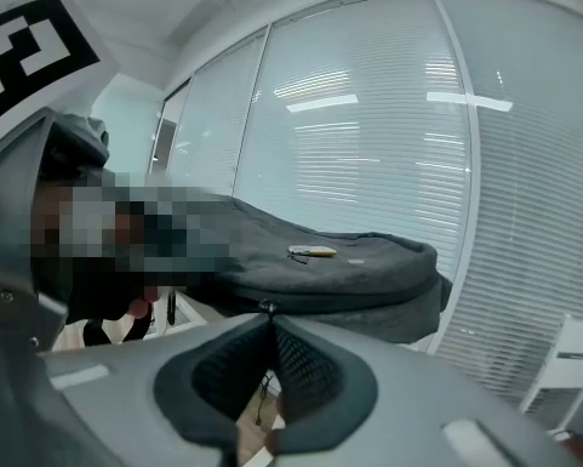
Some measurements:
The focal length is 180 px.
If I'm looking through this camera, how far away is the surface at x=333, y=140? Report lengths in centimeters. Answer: around 73.2 centimeters
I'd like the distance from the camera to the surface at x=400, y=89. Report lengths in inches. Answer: around 22.6 inches
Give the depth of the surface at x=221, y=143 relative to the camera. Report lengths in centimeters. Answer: around 112.7 centimeters
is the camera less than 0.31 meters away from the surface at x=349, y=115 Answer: nope
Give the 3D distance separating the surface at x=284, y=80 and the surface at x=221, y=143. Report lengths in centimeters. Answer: around 58.6 centimeters
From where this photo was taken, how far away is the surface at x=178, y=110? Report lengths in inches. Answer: around 73.6 inches
